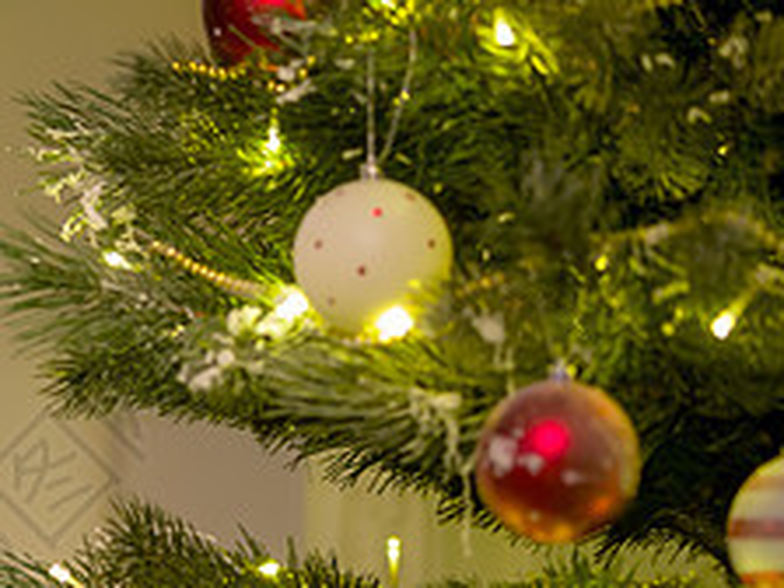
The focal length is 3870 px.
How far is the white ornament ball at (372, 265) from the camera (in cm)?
206.8
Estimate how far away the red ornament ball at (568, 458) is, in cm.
196.8
